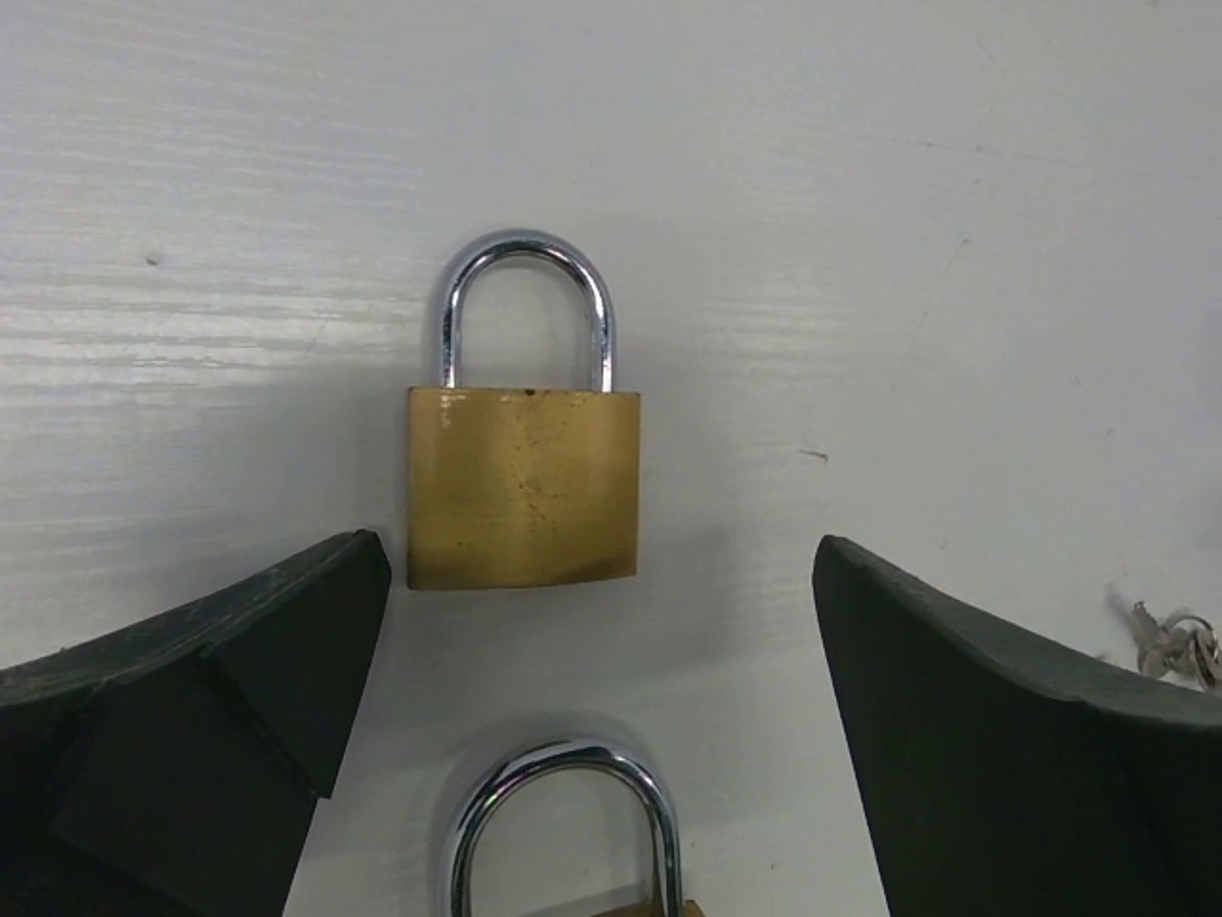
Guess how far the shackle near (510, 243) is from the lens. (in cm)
16 cm.

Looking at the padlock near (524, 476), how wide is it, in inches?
2 in.

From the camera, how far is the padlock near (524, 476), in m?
0.15 m.

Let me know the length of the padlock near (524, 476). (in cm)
7 cm.

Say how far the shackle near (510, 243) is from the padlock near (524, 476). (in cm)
5 cm.

